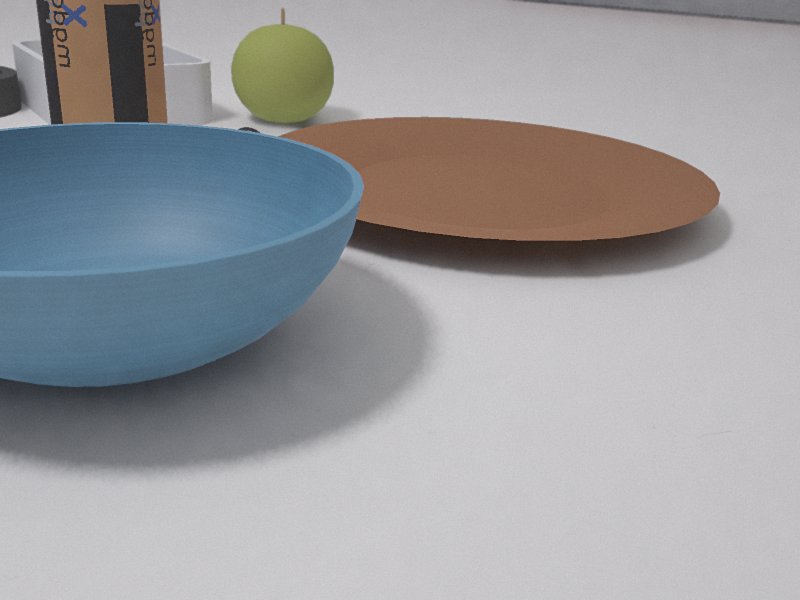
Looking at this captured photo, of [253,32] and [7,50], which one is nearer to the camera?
[253,32]

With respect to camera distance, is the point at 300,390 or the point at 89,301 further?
the point at 300,390

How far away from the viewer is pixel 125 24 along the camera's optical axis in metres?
0.358

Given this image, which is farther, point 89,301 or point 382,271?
point 382,271

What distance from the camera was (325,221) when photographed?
0.217 metres

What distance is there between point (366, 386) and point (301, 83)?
1.104 ft

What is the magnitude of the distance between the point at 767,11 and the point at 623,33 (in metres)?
0.537

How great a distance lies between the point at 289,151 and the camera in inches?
11.71

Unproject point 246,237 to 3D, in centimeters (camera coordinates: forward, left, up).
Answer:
(30.1, 5.6, 2.3)

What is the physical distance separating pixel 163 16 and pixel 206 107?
0.722 metres

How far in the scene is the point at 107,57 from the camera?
1.179ft

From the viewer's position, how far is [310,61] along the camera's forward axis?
52.9 centimetres

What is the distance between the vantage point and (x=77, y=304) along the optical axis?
0.180 m

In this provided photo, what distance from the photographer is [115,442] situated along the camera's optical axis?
208mm

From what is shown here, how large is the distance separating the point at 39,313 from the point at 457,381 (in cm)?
11.9

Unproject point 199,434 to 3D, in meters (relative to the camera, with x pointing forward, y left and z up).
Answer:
(0.213, 0.052, -0.035)

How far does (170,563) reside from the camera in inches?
6.68

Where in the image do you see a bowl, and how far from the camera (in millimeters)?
(155,219), 311 millimeters
